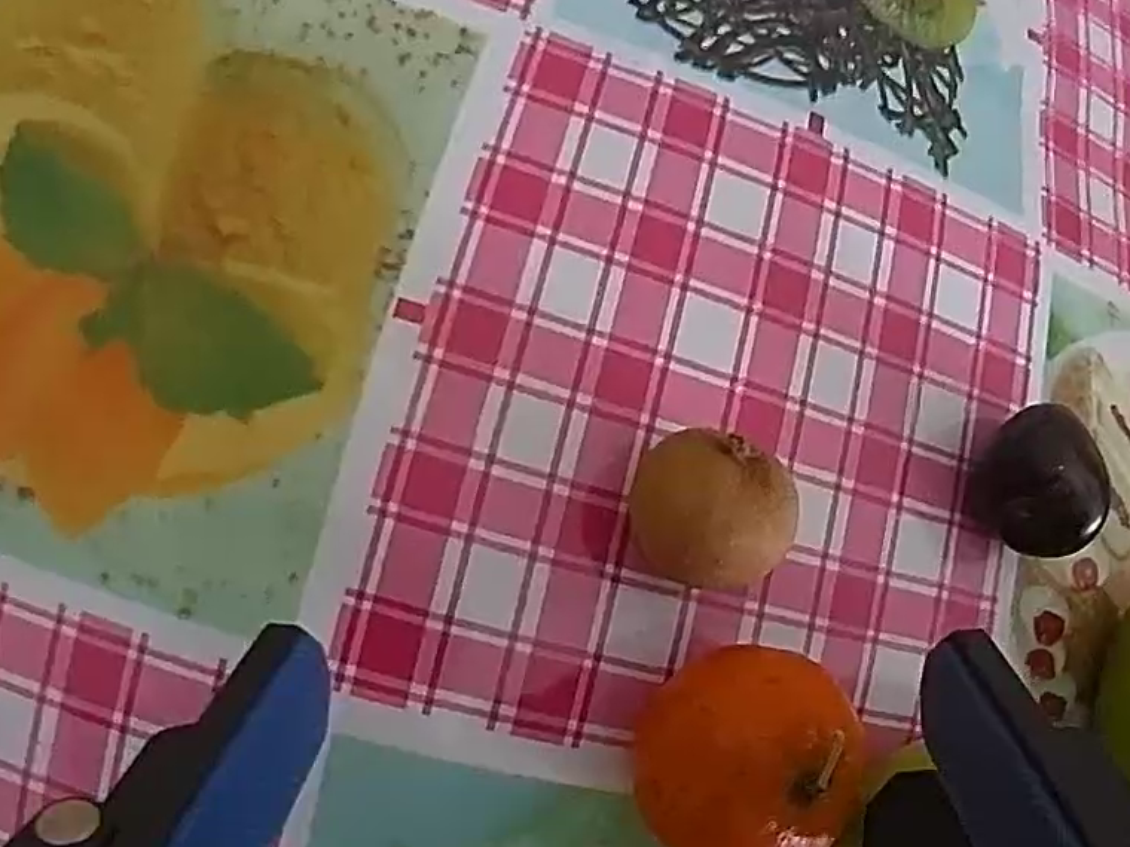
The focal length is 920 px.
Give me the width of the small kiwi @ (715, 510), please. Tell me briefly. It's about 26mm across.
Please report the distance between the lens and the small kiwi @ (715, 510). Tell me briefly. Estimated at 135mm.
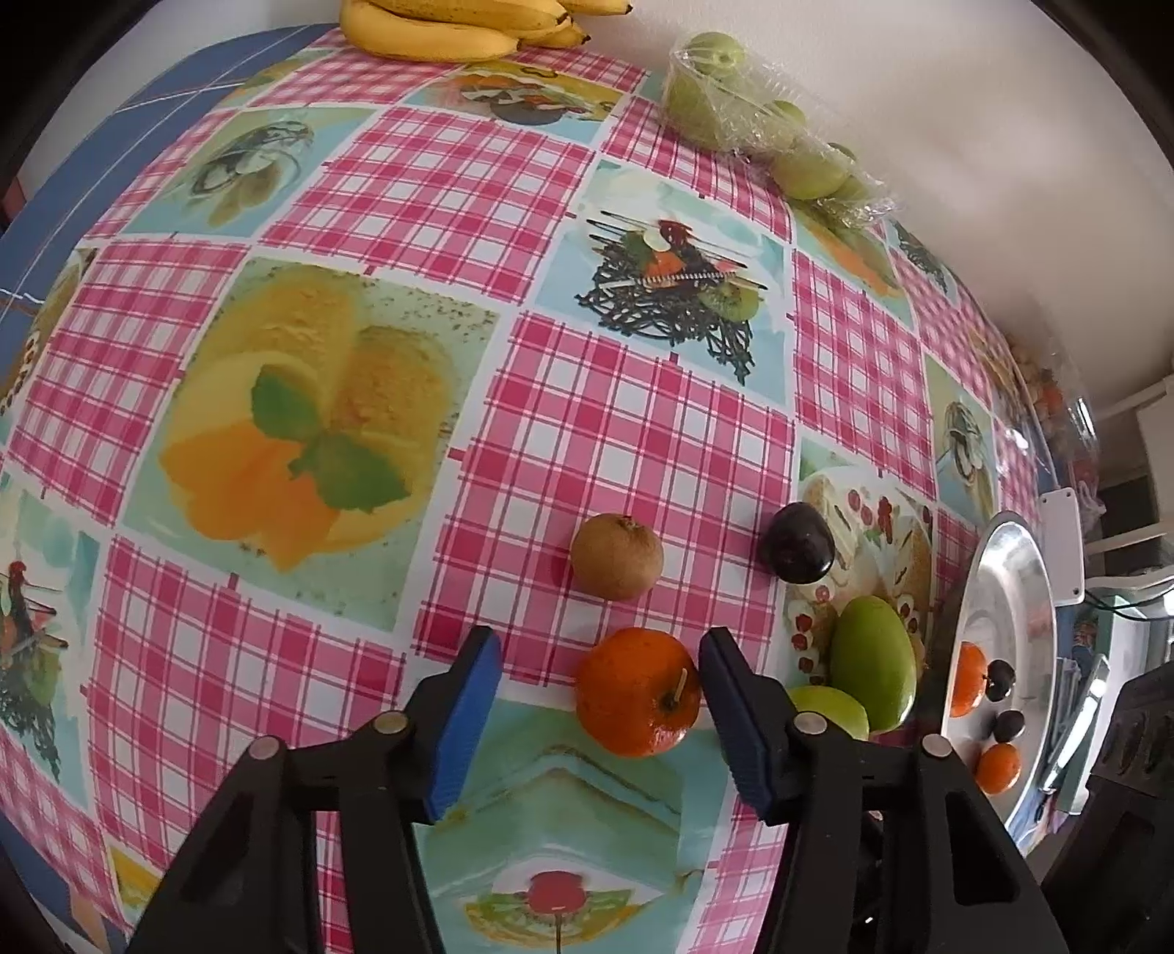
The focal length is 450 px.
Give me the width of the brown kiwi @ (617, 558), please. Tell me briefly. It's about 26mm across.
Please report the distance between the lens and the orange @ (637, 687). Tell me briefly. Estimated at 110mm.
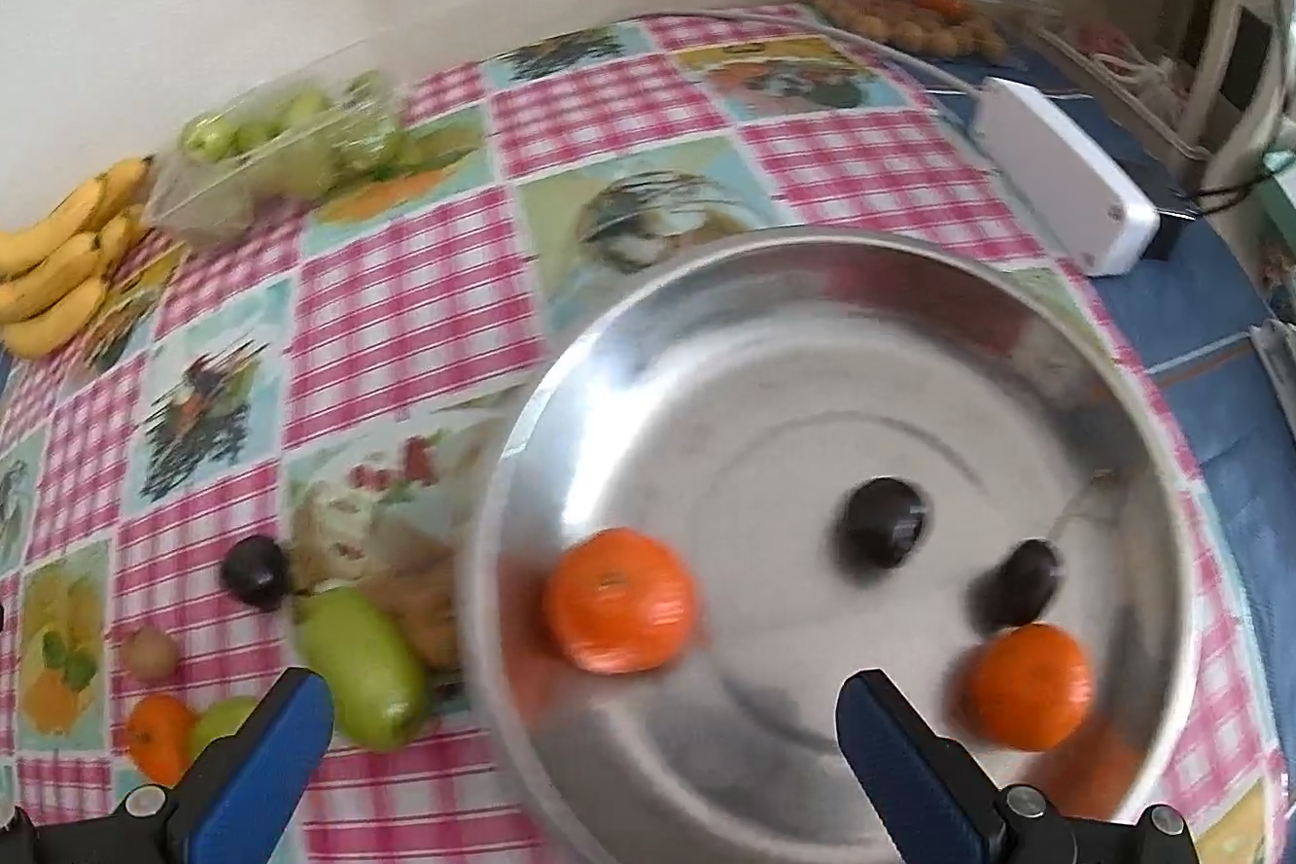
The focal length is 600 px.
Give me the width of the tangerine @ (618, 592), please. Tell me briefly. It's about 40mm across.
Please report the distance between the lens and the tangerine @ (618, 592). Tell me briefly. Estimated at 153mm.
